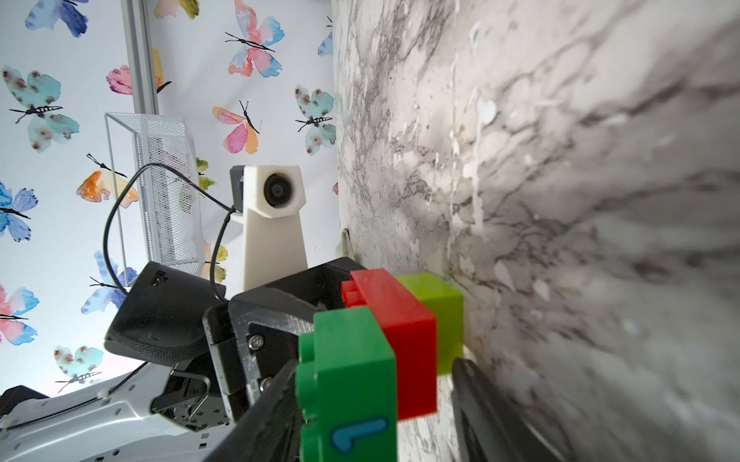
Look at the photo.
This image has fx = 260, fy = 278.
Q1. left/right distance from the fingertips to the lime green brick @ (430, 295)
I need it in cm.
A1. 2.2 centimeters to the right

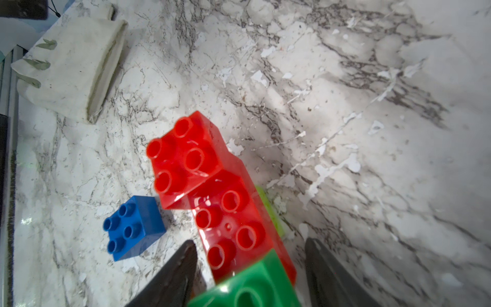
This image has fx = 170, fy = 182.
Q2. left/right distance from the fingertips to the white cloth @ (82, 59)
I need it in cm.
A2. 23.5 centimeters to the left

